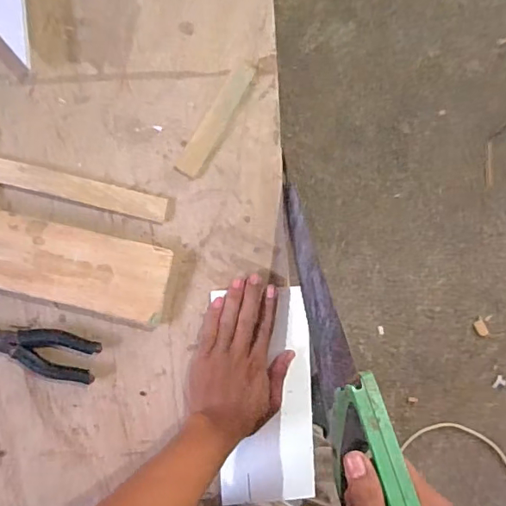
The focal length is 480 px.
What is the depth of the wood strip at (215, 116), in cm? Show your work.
Edge pixels: (253, 65), (184, 176)
True span ≈ 14.4 cm
Span in pixels = √((253 - 184)² + (176 - 65)²) = 131 px
Distance from the camera = focal length · true span / span in pixels = 480 · 14.4 / 131 = 52.8 cm
